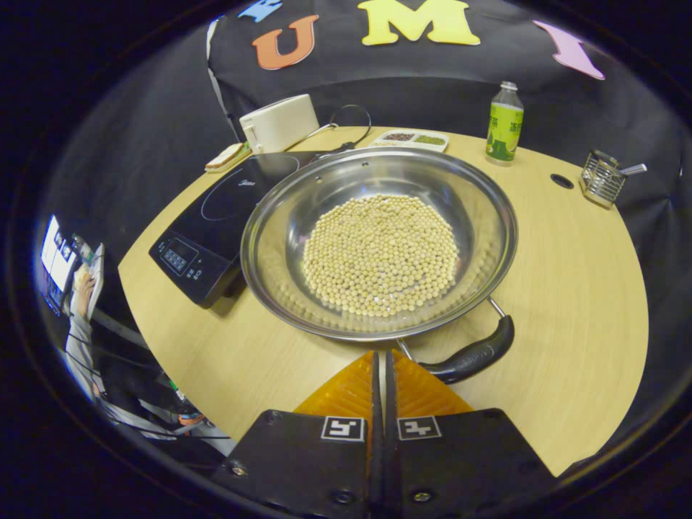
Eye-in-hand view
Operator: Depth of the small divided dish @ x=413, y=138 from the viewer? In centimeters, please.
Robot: roughly 45.3 cm
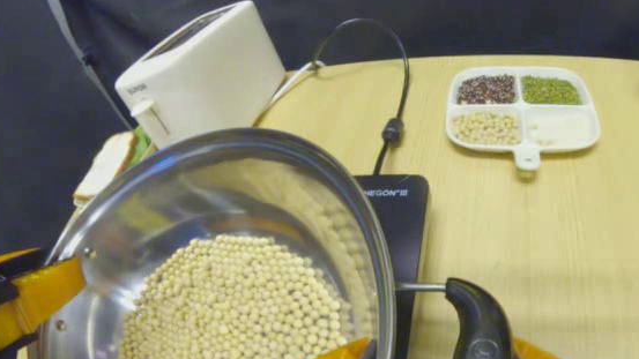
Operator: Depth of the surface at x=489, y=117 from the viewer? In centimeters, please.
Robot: roughly 34.9 cm
